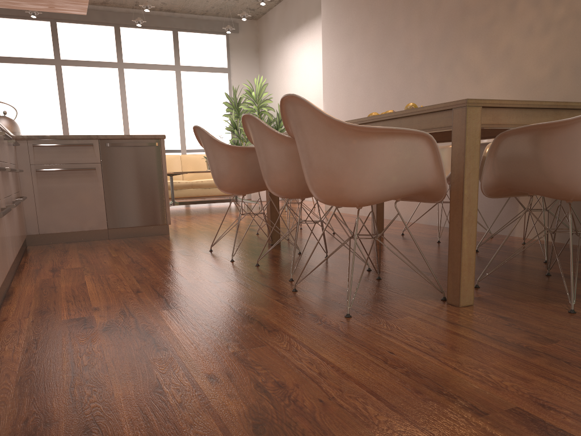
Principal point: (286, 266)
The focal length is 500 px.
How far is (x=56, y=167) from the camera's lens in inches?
164

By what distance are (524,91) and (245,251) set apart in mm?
2331

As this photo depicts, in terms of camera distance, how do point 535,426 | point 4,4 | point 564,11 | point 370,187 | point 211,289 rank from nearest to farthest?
point 535,426
point 370,187
point 211,289
point 564,11
point 4,4

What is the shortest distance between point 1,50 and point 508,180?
8.79 m

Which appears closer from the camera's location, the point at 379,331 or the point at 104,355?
the point at 104,355

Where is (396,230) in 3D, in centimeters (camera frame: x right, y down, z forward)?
(96, -32, 440)

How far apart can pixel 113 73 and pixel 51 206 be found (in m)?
5.62

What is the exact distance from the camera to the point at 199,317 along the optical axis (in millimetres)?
2020

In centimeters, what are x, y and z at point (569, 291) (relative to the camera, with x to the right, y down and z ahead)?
(125, 11, 222)

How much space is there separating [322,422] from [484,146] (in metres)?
3.09

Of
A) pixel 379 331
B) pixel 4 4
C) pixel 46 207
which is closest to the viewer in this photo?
pixel 379 331

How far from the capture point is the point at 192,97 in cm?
950

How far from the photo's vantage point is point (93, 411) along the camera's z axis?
1251mm

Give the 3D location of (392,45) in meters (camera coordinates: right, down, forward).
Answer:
(1.04, -2.18, 4.95)

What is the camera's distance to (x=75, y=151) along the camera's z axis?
166 inches

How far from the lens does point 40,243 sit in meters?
4.23

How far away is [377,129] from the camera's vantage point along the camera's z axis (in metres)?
1.81

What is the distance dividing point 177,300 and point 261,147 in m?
0.94

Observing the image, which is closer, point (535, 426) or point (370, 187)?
point (535, 426)

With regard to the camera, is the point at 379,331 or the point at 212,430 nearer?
the point at 212,430

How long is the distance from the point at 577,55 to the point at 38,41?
8.23 meters

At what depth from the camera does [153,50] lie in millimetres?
9089

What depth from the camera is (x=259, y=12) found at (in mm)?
9260
